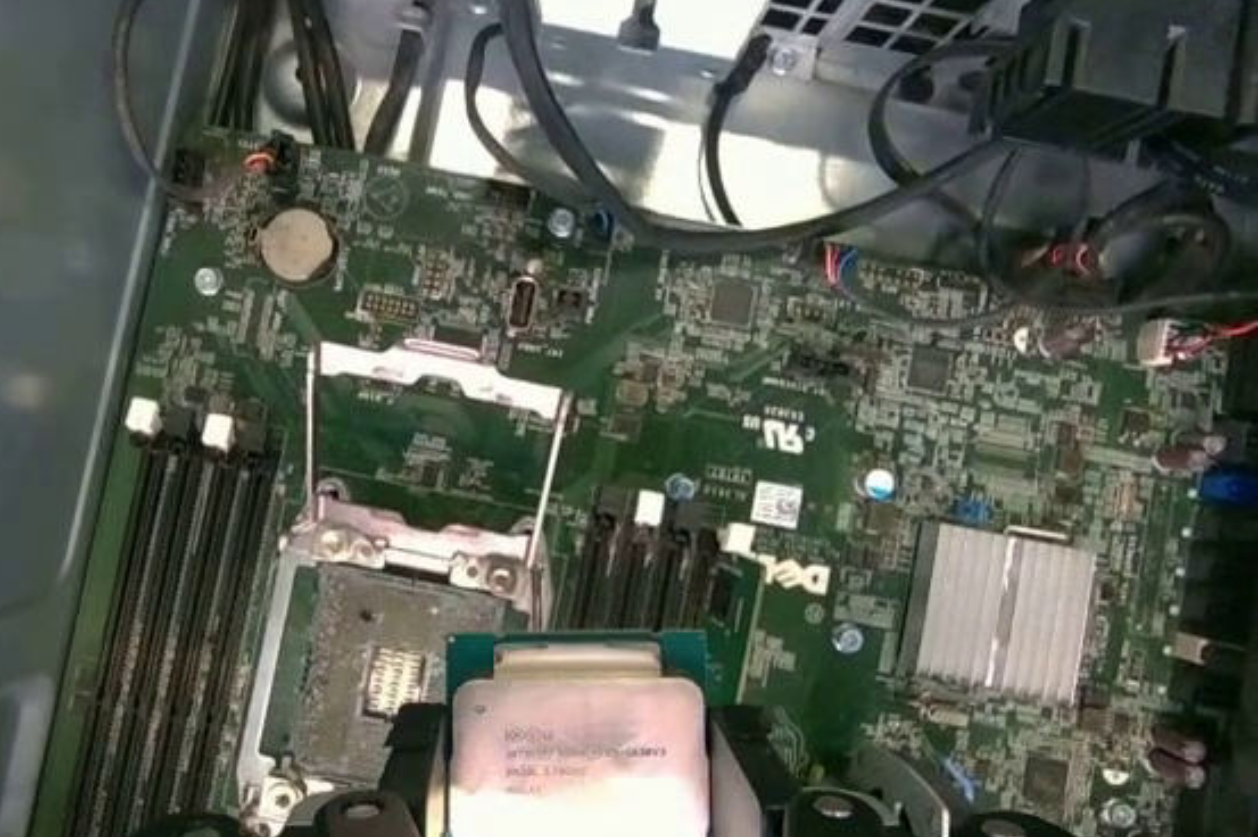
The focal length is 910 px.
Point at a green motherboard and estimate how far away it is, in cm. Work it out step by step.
Position in the image: (774, 458)
Endpoints: (103, 503), (1164, 684)
Span in the image = √((1164 - 103)² + (684 - 503)²) = 1076 px
Real span ≈ 29.8 cm
Distance = focal length · real span / span in the image = 910 · 29.8 / 1076 = 25.2 cm
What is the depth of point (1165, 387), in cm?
25.3
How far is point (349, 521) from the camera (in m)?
0.244
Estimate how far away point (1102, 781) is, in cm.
24.7
